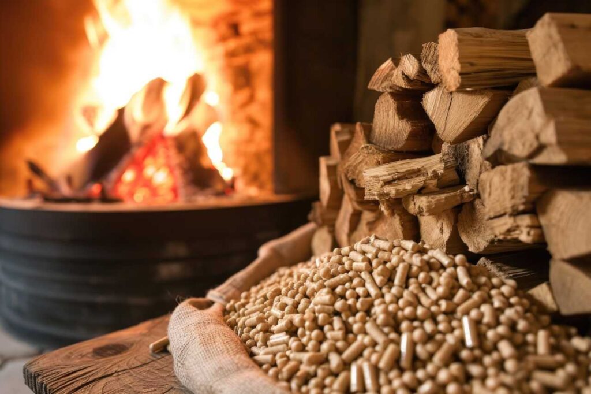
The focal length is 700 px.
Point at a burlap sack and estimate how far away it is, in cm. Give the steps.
Pixel: (216, 339)
Opposite edges: (190, 389), (310, 223)
Span in pixels = √((310 − 190)² + (389 − 223)²) = 205 px
True span ≈ 24.0 cm
Distance from the camera = focal length × true span / span in pixels = 700 × 24.0 / 205 = 82.0 cm
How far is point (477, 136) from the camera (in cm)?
81.8
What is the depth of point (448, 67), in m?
0.787
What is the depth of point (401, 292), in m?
0.771
